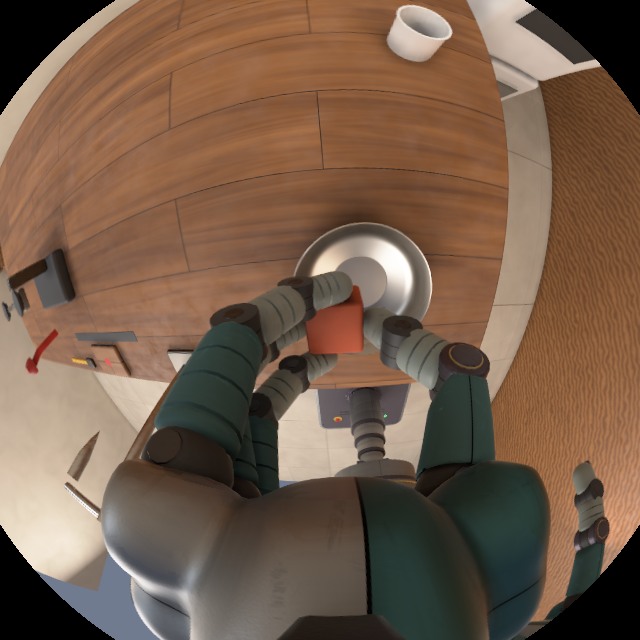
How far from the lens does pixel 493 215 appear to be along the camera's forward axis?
0.26 meters

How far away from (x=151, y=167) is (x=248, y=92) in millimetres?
186

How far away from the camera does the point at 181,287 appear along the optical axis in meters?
0.33

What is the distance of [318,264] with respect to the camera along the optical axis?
29.7 centimetres

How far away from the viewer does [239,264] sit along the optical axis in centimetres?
31.5

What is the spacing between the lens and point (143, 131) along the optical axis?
19.7 cm

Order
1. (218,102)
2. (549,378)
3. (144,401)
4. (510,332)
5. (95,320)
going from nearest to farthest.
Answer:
(218,102) → (95,320) → (549,378) → (510,332) → (144,401)

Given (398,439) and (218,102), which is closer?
(218,102)

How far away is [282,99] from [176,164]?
0.18m

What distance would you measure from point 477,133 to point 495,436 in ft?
7.92

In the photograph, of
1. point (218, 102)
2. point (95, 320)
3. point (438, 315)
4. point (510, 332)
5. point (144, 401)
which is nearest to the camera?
point (218, 102)

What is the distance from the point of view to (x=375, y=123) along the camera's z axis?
21.2cm

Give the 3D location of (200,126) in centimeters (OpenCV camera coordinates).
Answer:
(-16.9, -27.4, 20.9)

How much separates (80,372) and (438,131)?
10.934 feet

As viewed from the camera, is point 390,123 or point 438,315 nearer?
point 390,123

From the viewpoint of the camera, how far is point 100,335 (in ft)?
1.31

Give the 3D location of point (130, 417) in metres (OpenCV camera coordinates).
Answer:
(-2.540, 1.307, 2.124)

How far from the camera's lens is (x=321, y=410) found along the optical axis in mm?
1281

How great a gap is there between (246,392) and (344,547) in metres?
0.07

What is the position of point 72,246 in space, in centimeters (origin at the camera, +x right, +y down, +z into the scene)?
(-57.0, -16.9, 28.2)

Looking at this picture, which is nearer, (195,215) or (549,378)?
(195,215)

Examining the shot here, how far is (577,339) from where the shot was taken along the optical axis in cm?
75.2

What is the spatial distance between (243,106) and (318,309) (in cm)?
29.9
